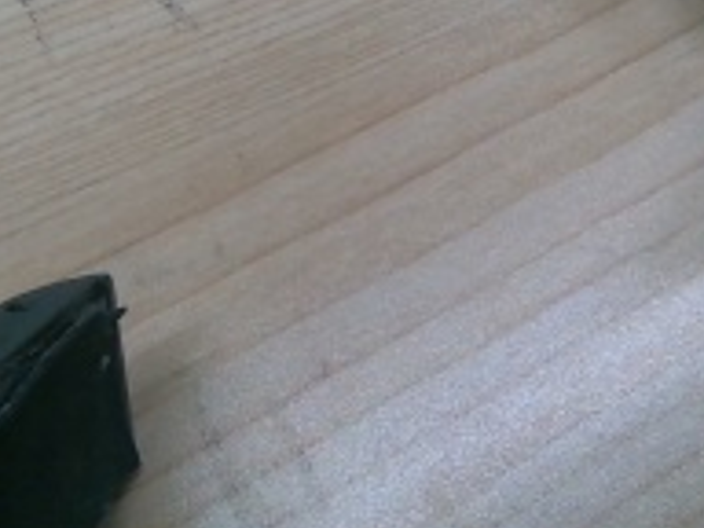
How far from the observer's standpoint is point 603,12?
0.416ft

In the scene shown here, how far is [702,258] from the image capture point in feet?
0.35

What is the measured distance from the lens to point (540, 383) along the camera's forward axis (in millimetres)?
100

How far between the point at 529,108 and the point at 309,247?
40 mm

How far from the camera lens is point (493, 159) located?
116mm

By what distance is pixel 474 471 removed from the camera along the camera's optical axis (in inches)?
3.78

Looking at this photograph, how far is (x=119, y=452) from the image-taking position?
0.301ft

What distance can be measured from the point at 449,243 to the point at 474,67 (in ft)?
0.10

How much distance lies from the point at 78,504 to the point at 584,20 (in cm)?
10.1

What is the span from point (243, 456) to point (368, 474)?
1.6cm

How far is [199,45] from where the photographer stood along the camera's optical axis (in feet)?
0.43

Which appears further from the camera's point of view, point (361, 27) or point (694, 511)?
point (361, 27)

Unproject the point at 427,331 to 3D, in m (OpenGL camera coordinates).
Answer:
(0.010, -0.009, -0.105)

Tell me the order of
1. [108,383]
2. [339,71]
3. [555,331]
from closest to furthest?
1. [108,383]
2. [555,331]
3. [339,71]

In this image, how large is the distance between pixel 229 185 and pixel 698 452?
0.241ft

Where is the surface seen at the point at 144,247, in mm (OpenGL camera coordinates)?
(-29, 2, -114)

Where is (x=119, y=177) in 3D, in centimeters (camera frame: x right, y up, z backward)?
(-3.4, 1.3, -12.0)

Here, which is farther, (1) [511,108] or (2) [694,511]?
(1) [511,108]

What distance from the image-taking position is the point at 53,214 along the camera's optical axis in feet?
0.39

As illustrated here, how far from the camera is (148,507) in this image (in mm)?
98

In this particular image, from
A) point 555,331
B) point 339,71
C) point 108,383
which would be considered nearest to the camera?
point 108,383

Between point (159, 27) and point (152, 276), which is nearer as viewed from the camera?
point (152, 276)
